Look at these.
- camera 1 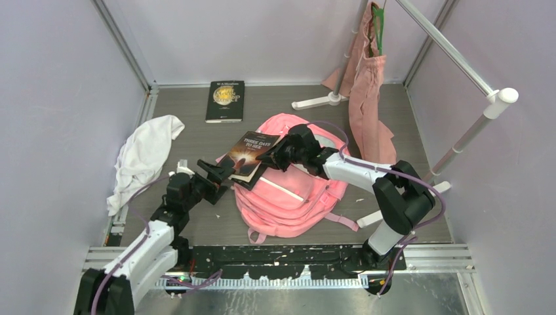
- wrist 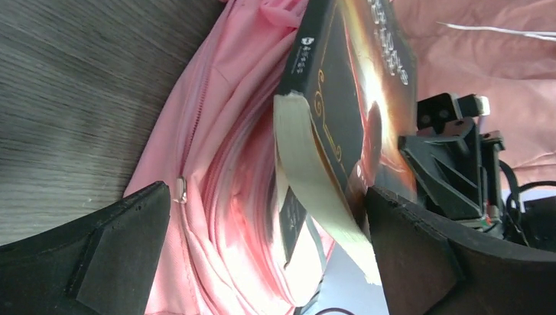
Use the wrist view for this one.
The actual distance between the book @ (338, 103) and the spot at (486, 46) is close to 54.2 centimetres.
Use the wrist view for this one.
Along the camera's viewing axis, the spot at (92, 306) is 8.5 centimetres out.
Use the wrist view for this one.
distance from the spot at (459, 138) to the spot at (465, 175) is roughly 2.8 centimetres
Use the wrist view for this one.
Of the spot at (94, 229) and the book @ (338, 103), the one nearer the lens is the spot at (94, 229).
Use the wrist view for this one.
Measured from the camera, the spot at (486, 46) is 54.1 centimetres away.
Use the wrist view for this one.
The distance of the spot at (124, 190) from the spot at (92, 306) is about 11.4 centimetres.
